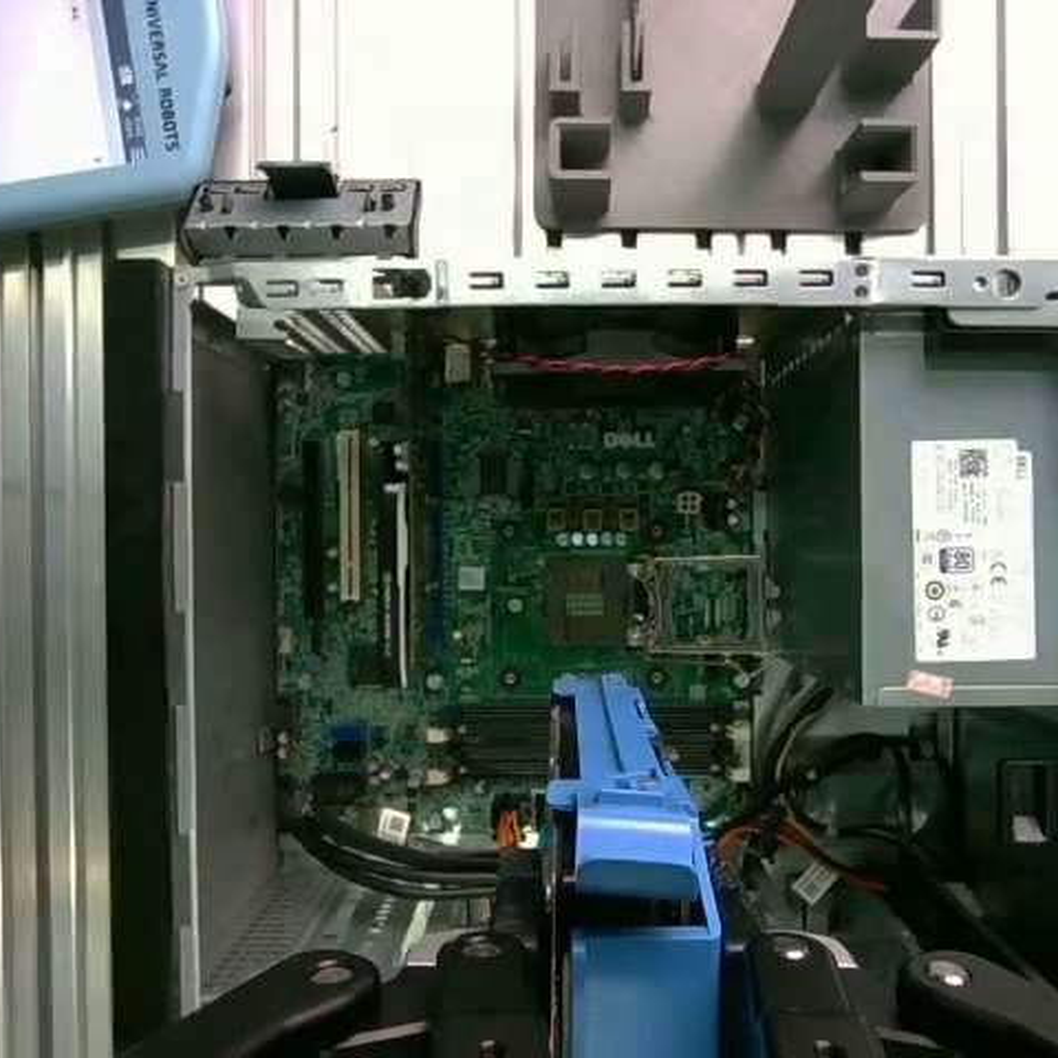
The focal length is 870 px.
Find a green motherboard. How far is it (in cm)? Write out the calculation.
Location: (481, 549)
Edges: (279, 592), (764, 580)
Apparent size = √((764 - 279)² + (592 - 580)²) = 485 px
Real size ≈ 24.4 cm
Depth = focal length × real size / apparent size = 870 × 24.4 / 485 = 43.8 cm
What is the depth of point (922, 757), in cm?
44.9
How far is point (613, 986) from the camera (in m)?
0.12
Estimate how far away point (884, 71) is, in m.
0.44
